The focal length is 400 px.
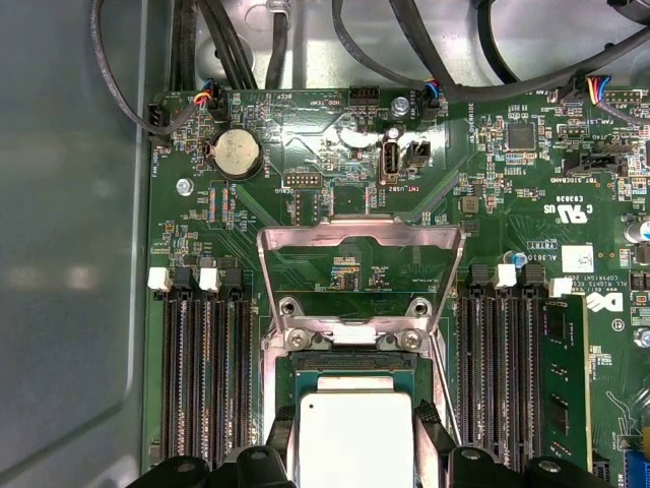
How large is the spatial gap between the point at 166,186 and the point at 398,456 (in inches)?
5.72

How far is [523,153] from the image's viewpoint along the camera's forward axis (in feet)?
0.56

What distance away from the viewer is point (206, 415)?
0.553ft

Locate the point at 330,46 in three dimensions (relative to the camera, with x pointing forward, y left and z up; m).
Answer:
(0.194, -0.003, 0.099)

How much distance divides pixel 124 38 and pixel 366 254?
0.13 metres

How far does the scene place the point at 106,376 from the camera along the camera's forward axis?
14.9 cm

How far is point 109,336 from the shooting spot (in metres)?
0.15

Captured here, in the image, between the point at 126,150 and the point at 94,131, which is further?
the point at 126,150

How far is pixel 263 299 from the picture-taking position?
0.17m

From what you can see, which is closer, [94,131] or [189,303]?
[94,131]

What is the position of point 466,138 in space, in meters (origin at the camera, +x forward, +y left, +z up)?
(0.174, -0.062, 0.048)

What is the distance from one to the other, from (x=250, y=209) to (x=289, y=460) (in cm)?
9.9

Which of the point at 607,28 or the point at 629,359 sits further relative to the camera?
the point at 607,28

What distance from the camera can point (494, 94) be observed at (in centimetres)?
16.6

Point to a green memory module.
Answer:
(564, 377)

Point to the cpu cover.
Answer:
[361,237]

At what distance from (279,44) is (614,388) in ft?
0.70

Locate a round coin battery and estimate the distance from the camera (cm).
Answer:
(236, 153), 17.1 cm

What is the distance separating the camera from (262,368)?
16.9 centimetres

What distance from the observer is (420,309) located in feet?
0.56
